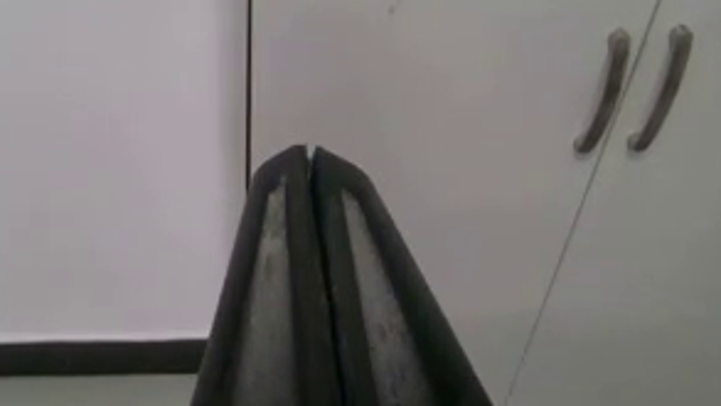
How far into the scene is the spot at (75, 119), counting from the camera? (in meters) 0.827 meters
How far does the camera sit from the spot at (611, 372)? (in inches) 30.6 inches
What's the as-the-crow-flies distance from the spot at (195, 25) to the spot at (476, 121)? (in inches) 13.8 inches
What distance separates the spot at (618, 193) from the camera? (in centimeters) 61.8 centimeters
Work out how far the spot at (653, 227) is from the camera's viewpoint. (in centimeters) 64.9 centimeters
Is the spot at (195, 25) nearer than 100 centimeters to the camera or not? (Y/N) Y
